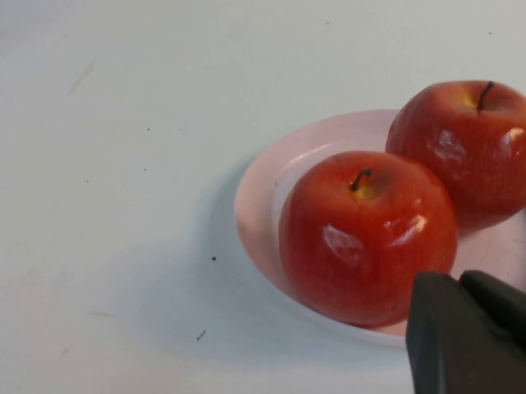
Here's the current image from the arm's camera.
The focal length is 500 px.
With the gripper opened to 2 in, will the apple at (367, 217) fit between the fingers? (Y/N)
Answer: N
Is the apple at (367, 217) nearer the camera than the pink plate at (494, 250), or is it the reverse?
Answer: the apple
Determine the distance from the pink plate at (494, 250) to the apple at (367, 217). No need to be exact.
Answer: 11 cm
